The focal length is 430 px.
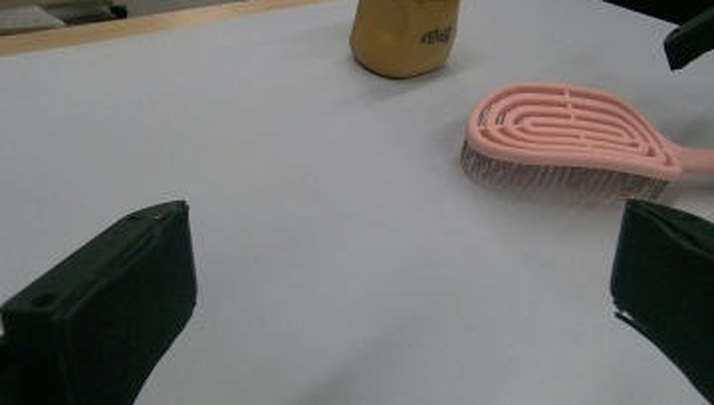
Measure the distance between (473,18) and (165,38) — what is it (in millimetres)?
310

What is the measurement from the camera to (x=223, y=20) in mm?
392

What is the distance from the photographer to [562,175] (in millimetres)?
240

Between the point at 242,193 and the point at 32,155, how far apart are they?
0.116 metres

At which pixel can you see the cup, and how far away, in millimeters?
[407,14], 299 millimeters

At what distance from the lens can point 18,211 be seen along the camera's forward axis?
0.196 metres

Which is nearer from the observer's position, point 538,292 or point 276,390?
point 276,390

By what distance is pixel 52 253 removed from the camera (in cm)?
18.1

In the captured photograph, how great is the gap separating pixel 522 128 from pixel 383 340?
0.142m

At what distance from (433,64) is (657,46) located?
11.37 inches

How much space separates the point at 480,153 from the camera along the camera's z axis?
236 millimetres

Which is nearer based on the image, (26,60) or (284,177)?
(284,177)

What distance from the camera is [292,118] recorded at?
277mm

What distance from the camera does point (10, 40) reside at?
1.191 feet

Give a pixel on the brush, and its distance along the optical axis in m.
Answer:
[568,130], 0.234 m

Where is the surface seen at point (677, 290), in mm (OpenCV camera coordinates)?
(57, 16, 76)

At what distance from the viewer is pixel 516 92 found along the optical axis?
257 millimetres

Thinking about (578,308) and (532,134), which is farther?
(532,134)

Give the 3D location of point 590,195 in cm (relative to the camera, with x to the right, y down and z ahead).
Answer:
(13.4, -0.4, 24.6)
